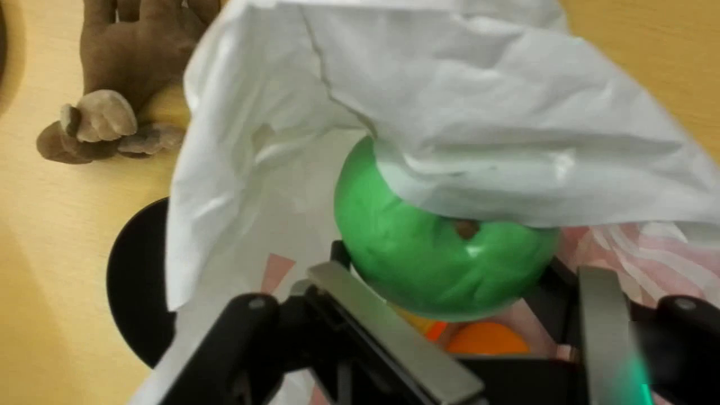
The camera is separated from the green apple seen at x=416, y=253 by 12.8 centimetres.
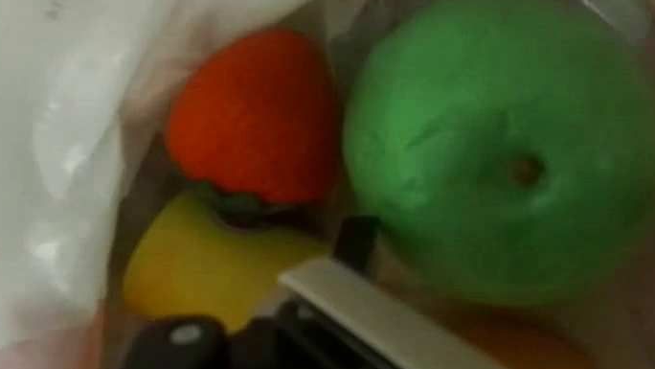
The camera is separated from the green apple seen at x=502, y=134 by 14.7 centimetres.
